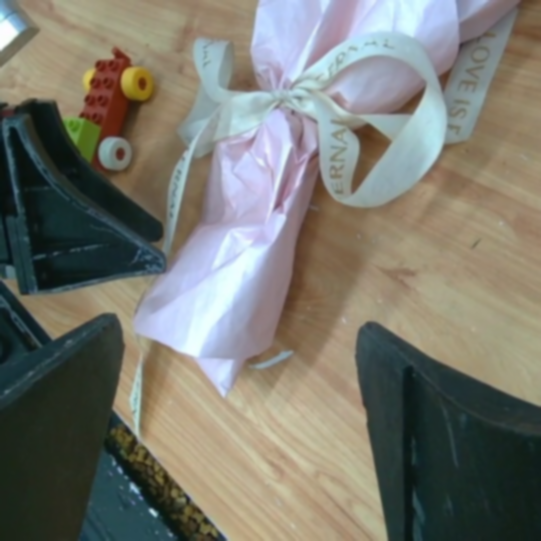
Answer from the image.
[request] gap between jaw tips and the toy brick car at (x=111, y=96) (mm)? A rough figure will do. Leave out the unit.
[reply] 326
